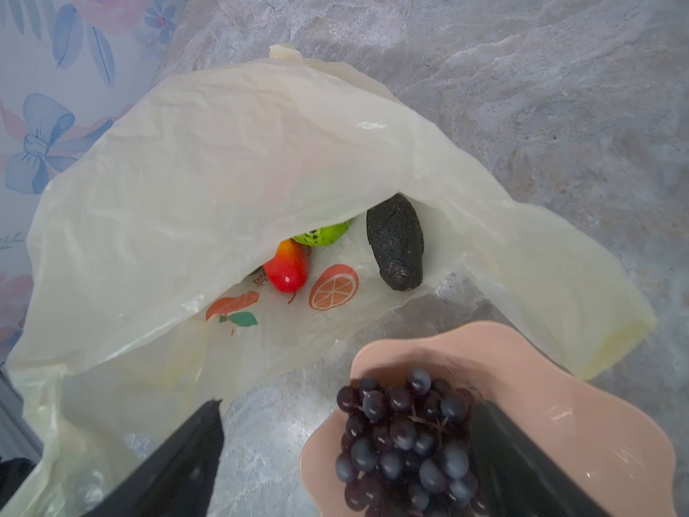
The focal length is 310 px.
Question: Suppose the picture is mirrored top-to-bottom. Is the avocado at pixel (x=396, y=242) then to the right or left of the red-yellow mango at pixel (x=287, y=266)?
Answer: right

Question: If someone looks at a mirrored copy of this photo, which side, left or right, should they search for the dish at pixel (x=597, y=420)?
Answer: left

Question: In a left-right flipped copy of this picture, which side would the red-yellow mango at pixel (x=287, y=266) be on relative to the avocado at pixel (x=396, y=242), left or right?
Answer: right

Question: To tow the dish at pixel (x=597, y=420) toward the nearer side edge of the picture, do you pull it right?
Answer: yes

